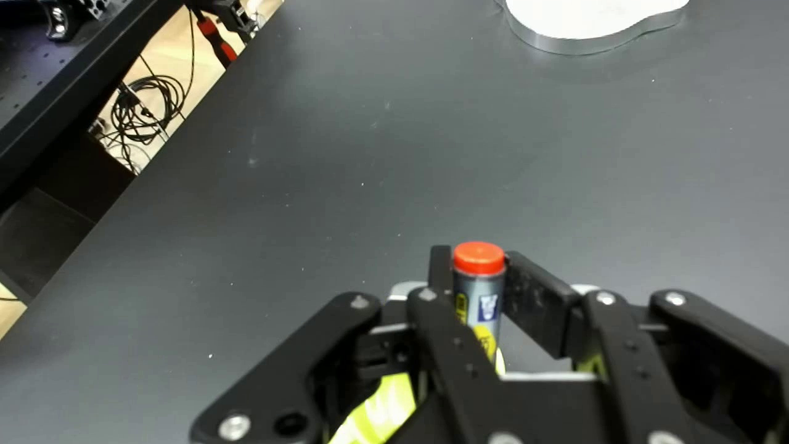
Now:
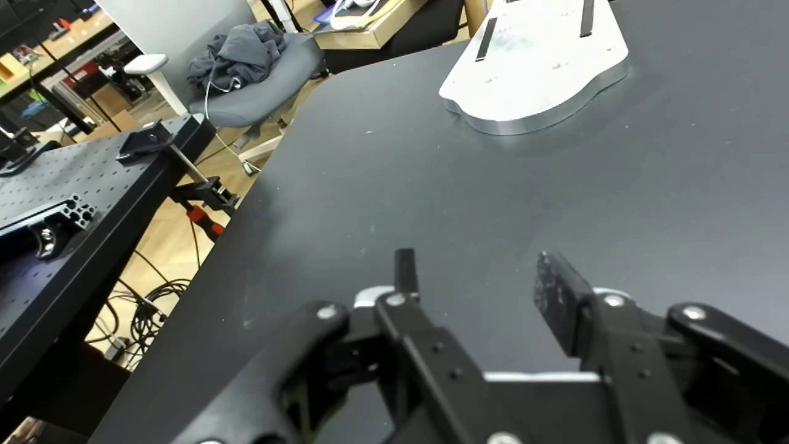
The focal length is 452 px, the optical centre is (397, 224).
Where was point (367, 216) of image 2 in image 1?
[385, 91]
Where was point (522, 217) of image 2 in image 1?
[527, 141]
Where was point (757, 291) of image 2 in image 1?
[688, 264]
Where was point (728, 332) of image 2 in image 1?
on the gripper
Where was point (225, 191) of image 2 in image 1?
[244, 14]
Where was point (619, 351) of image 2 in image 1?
on the gripper
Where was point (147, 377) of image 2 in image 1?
[152, 184]
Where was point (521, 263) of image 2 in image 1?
[513, 182]
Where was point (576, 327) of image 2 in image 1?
on the gripper
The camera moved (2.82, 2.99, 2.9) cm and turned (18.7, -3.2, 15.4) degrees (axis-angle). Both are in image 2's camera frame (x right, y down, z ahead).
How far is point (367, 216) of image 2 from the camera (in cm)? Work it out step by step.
In image 1: (385, 91)
Lens distortion: small
With the camera's turn undone = (385, 91) rotated by (-18.7, 3.2, -15.4) degrees = (396, 245)
Shift in x = 396 − 367 = 29 px
Pixels from centre = 396 − 397 = -1 px
Depth = (focal length × move right − pixels from centre × move ahead) / shift = (452 × 2.82 − (-1) × 2.9) / 29 = (1274.64 − (-2.9)) / 29 = 1277.54 / 29 = 44.1 cm
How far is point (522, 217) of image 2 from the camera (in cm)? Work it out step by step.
In image 1: (527, 141)
Lens distortion: small
With the camera's turn undone = (527, 141) rotated by (-18.7, 3.2, -15.4) degrees = (545, 253)
Shift in y = 253 − 217 = 36 px
Pixels from centre = 253 − 224 = 29 px
Depth = (focal length × move down − pixels from centre × move ahead) / shift = (452 × 2.99 − 29 × 2.9) / 36 = (1351.48 − 84.1) / 36 = 1267.38 / 36 = 35.2 cm
